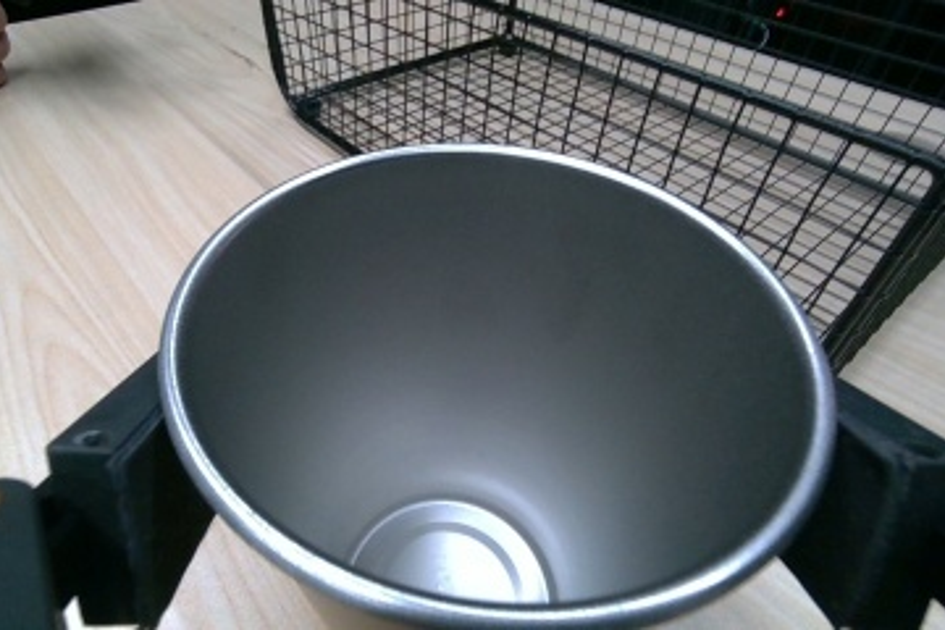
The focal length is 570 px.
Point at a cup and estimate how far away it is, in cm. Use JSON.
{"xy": [489, 355], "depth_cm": 12.3}
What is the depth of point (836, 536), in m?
0.067
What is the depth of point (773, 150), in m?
0.335
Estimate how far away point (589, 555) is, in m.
0.108
